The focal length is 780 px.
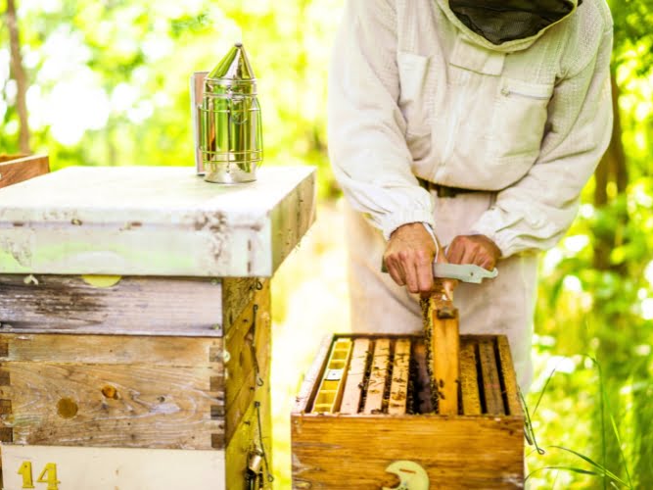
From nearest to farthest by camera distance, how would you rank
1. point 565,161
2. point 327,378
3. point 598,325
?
point 327,378, point 565,161, point 598,325

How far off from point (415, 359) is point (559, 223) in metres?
0.56

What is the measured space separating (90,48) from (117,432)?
308 centimetres

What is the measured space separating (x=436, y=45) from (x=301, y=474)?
1087mm

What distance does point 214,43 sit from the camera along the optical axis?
13.7ft

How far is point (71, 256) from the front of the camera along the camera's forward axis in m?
1.36

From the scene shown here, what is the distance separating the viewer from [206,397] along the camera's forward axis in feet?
4.57

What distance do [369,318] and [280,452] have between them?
3.41ft

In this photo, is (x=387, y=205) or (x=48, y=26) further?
(x=48, y=26)

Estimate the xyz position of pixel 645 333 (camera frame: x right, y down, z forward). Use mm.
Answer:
(1471, 408, 3629)

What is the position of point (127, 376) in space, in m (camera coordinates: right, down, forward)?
(-0.36, 0.24, 1.41)

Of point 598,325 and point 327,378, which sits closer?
point 327,378

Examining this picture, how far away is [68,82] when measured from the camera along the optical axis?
3.95 metres

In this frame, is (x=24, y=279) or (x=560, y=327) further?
(x=560, y=327)

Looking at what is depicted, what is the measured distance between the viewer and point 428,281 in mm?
1622

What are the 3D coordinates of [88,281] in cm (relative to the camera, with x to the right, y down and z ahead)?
(-43, 7, 140)

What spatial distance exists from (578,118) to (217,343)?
1.16 metres

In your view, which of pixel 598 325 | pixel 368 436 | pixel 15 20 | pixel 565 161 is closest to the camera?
pixel 368 436

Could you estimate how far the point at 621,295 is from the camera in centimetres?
373

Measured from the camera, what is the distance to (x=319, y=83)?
609 cm

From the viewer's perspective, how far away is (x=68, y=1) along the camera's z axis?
4.01 m

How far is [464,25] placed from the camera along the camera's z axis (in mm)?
1806

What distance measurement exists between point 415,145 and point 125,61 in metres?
2.50
